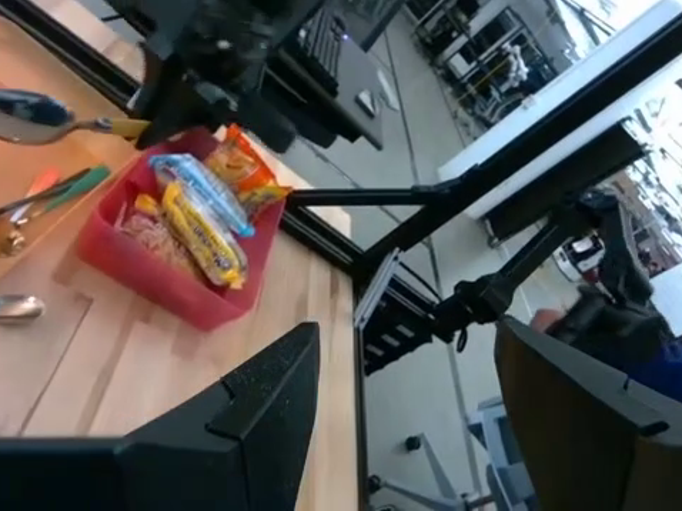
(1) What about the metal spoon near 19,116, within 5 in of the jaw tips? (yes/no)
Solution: no
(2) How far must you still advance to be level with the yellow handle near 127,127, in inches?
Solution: about 11.0 in
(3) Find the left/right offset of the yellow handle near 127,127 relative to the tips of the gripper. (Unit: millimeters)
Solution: 201 mm left
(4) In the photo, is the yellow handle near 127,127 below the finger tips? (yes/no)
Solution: no
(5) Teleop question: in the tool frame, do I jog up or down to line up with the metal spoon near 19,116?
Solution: up
